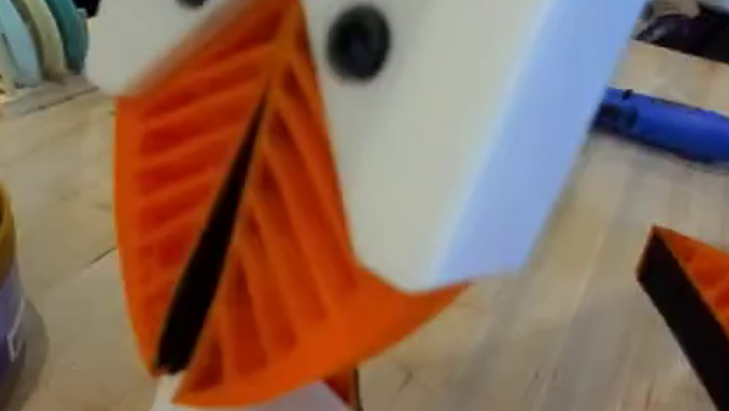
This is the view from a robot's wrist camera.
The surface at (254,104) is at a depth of 12 centimetres.
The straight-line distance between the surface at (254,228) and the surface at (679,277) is 10 centimetres.
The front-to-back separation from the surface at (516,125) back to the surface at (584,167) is 50 centimetres.
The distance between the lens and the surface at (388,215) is 10 centimetres.
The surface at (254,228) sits 12 centimetres from the camera.
